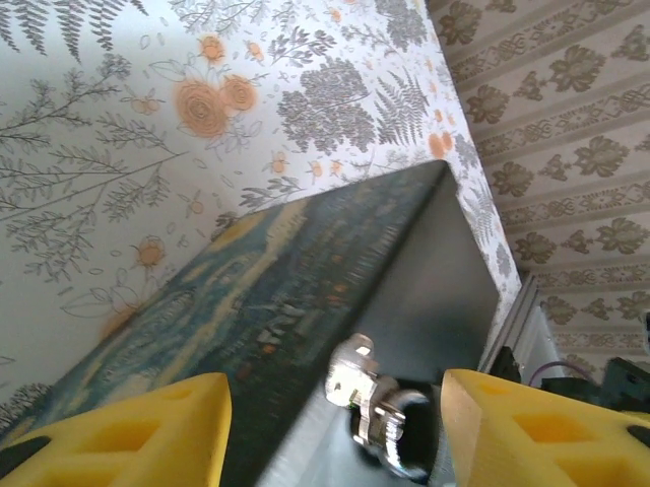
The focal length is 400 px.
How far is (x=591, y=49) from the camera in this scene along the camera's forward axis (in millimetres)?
568

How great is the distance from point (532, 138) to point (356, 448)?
68.6cm

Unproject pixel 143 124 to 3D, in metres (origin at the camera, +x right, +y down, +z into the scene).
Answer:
(-0.126, -0.082, 0.267)

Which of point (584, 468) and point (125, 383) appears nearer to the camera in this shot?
point (584, 468)

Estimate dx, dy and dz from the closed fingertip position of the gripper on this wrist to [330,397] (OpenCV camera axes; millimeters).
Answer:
(-1, 8, 15)

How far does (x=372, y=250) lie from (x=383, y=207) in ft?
0.106

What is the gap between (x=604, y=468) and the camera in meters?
0.059

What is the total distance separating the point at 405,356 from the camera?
13.8 cm

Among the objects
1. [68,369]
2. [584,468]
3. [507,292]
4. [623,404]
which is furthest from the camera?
[507,292]

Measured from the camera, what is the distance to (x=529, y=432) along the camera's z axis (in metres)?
0.072

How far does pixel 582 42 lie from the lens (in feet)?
1.872

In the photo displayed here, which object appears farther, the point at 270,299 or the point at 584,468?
the point at 270,299

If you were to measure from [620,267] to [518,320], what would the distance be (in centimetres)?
19.5

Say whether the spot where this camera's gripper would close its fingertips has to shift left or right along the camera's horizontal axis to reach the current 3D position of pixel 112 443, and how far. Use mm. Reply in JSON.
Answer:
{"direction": "left", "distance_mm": 41}

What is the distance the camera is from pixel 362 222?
0.172 meters

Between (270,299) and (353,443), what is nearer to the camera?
(353,443)

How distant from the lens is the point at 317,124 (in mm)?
393

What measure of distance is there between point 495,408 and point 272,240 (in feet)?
0.520

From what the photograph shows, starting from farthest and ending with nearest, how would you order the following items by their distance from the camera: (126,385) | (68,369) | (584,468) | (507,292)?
(507,292)
(68,369)
(126,385)
(584,468)

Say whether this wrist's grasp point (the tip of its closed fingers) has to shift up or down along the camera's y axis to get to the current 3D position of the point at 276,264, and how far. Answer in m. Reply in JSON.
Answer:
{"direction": "up", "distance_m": 0.025}

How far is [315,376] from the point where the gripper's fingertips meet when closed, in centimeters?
1.7

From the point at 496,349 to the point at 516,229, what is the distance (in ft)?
0.840

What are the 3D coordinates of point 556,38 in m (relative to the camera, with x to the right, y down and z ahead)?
(0.340, -0.309, 0.585)

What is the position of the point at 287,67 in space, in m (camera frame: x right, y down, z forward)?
(-0.039, -0.168, 0.375)

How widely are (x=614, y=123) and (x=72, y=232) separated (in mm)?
707

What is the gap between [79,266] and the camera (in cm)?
22.8

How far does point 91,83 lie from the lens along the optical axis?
0.812 ft
